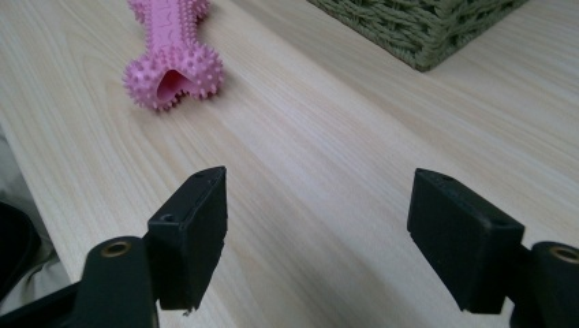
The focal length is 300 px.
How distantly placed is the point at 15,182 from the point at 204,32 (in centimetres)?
23.5

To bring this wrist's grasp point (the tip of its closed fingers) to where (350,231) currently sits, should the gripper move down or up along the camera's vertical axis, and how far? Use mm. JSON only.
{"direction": "down", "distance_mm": 26}

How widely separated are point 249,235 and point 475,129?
13.5cm

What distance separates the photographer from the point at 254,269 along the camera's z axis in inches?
5.31

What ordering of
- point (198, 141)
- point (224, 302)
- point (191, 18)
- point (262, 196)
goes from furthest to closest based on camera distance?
point (191, 18)
point (198, 141)
point (262, 196)
point (224, 302)

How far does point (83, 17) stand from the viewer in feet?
0.826

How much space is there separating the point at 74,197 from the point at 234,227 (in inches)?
3.67

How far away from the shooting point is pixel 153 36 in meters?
0.186

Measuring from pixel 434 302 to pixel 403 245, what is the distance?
25mm

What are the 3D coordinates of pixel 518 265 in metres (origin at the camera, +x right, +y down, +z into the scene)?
(0.051, 0.023, 0.066)

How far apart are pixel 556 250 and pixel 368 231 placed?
0.266ft

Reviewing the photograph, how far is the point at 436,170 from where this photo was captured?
0.152 meters

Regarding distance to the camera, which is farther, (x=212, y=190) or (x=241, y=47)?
(x=241, y=47)

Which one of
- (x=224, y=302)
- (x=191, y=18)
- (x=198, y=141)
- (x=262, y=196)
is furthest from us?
(x=191, y=18)

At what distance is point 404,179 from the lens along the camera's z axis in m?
0.152

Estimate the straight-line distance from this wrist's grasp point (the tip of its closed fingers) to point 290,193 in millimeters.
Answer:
42

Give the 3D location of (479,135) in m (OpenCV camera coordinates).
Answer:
(0.104, -0.015, 0.161)

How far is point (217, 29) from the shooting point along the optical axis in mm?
228

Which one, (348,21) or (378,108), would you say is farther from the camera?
(348,21)

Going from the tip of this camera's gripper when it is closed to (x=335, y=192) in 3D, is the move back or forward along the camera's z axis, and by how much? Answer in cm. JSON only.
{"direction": "forward", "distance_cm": 3.9}

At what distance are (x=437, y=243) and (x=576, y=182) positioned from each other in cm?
11.4

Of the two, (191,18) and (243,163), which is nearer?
(243,163)

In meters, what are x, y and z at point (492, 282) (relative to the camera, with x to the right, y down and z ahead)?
(0.047, 0.027, 0.068)

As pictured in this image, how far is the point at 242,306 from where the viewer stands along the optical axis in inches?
5.01

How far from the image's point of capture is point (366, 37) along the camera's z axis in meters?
0.208

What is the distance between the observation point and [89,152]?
177 mm

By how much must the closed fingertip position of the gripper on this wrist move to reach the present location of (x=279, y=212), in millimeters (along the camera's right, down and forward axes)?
(-14, 18, 36)
